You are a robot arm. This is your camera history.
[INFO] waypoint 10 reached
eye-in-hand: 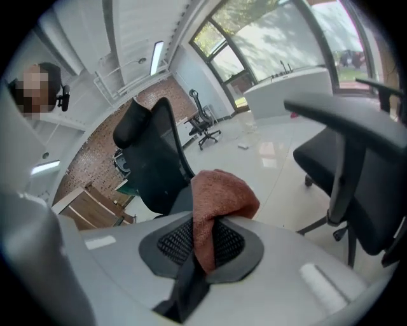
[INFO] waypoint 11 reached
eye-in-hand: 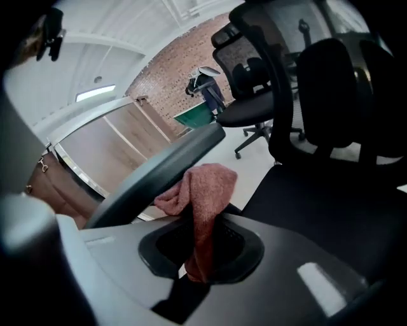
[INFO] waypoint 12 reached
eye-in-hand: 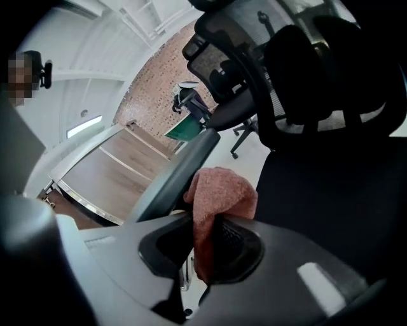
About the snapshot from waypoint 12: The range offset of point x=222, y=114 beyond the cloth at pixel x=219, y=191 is 589 mm.
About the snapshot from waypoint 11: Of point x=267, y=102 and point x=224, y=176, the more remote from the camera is point x=267, y=102.
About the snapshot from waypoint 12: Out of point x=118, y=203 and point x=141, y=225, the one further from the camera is point x=118, y=203.
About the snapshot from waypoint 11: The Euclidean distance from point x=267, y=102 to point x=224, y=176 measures 637 mm.
